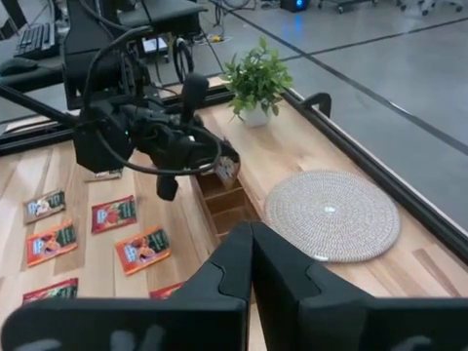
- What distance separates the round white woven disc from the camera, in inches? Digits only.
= 19.0
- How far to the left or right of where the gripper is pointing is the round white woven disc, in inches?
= right: 6.4
